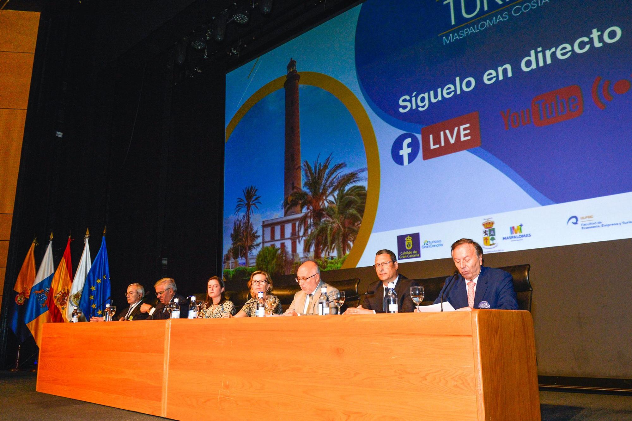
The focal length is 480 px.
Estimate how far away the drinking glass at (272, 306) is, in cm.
255.1
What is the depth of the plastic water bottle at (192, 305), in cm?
294.3
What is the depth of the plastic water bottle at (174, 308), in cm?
293.9
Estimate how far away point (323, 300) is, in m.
2.211
